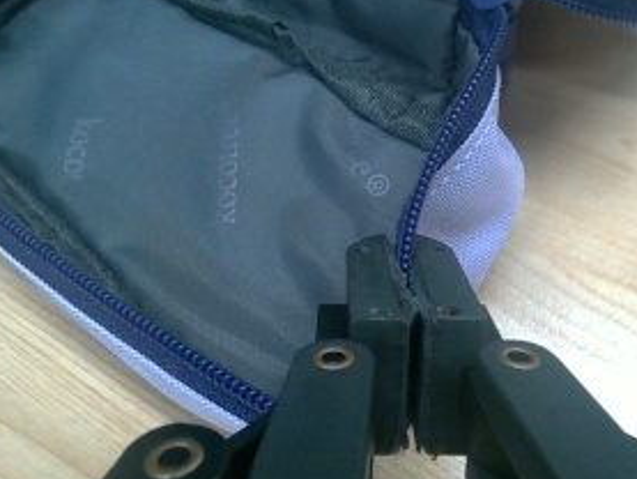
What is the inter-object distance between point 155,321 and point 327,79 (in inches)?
3.70

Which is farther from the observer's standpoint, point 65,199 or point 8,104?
point 8,104

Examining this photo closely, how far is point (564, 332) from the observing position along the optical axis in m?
0.12

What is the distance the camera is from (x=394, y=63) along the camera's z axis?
0.537ft

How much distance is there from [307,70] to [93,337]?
0.351ft

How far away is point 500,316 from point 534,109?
0.238 ft

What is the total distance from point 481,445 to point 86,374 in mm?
113

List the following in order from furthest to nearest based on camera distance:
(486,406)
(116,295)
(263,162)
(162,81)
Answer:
(162,81), (263,162), (116,295), (486,406)

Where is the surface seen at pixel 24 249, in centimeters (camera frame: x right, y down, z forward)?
(-7.6, 0.3, 13.5)

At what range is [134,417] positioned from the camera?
0.434ft

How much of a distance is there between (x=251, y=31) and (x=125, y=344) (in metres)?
0.12

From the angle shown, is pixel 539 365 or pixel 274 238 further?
pixel 274 238

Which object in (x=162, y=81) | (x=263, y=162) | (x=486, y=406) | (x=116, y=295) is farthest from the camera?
(x=162, y=81)

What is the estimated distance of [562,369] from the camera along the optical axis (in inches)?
2.60

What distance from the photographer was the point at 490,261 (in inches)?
4.95

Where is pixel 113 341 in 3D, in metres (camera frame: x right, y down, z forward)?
(-0.046, 0.023, 0.115)

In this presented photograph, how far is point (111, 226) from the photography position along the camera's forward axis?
14.7 centimetres

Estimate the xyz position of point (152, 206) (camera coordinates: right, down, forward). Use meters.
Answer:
(-0.048, -0.010, 0.149)

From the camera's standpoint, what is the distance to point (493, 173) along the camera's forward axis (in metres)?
0.12

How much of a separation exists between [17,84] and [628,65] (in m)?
0.21

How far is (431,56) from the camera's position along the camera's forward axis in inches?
6.22

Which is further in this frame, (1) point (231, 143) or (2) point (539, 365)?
(1) point (231, 143)

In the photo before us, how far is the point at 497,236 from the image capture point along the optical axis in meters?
0.12
